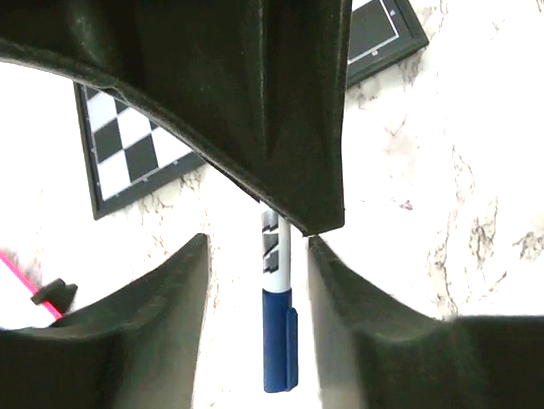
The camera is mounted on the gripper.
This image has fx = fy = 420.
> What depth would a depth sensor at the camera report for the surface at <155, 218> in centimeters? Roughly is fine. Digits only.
38
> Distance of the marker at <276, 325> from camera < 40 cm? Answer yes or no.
yes
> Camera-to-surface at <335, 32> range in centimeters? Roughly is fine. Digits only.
10
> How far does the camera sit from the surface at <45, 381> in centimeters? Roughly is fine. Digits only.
5
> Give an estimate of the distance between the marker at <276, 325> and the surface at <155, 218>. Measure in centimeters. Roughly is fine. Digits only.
26
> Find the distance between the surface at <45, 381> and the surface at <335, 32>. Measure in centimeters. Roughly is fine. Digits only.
10
